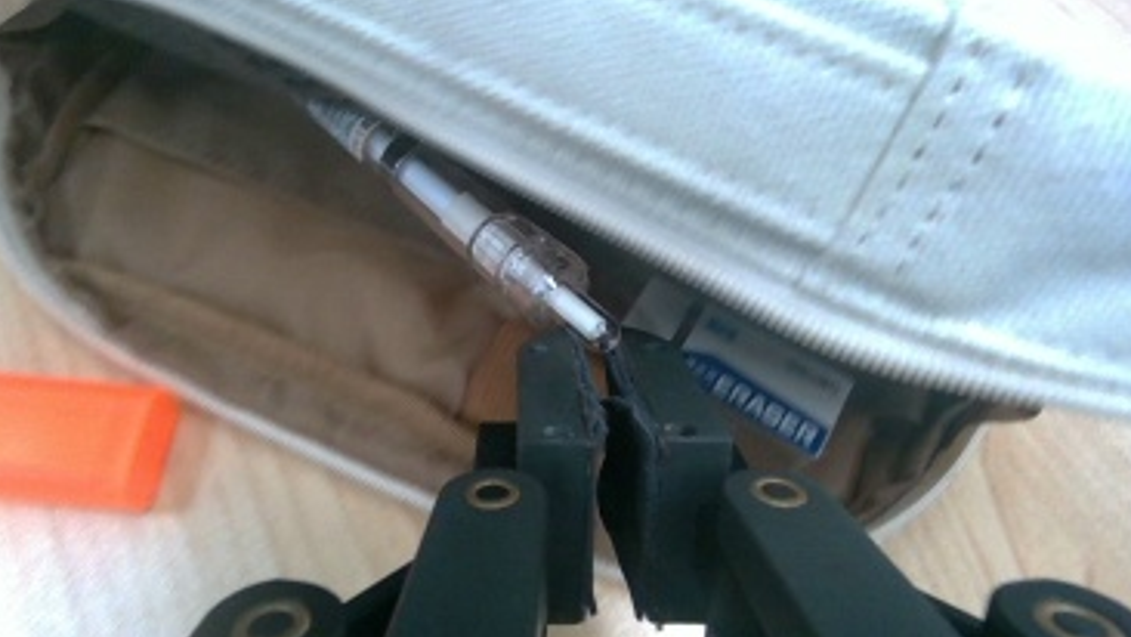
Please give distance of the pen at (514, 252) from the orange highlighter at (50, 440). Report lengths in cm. 9.9 centimeters
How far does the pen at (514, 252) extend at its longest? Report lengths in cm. 5.4 centimeters
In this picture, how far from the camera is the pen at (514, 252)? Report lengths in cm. 9.9 centimeters
